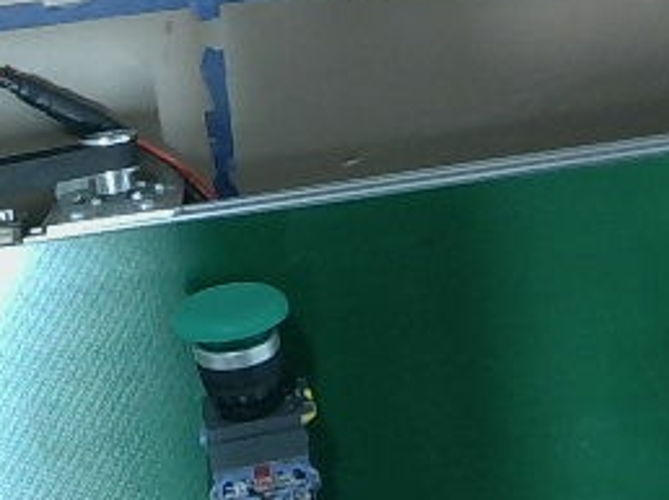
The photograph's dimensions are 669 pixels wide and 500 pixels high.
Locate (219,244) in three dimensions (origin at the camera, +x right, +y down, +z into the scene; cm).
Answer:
(-3.9, -0.2, 41.0)

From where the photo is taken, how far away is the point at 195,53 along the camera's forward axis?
46.9 cm

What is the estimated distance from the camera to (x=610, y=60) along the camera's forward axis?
0.490 meters

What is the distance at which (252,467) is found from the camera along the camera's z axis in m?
0.411

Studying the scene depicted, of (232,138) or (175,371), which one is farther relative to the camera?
(232,138)

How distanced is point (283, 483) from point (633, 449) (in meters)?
0.123

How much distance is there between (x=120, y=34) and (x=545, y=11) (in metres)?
0.167

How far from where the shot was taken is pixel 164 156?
1.537ft

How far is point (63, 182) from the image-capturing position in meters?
0.428

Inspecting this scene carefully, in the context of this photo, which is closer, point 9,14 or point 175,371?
point 175,371

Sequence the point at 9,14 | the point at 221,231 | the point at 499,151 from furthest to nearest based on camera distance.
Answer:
the point at 499,151, the point at 9,14, the point at 221,231

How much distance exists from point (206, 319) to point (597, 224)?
0.135 meters

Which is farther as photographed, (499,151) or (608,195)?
(499,151)

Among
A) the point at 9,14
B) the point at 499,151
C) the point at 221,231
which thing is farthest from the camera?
the point at 499,151

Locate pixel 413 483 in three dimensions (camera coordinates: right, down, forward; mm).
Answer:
(26, 80, 439)

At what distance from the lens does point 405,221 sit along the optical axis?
1.362 ft

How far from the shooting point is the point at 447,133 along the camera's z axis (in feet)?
1.604

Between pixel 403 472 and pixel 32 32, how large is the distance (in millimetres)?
215

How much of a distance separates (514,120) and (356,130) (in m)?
0.062

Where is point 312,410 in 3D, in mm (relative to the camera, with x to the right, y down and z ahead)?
(-8, 54, 418)

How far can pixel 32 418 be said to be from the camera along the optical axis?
417 mm

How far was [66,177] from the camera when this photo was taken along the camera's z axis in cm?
42.8

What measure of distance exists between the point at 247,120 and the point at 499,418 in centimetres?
14.6
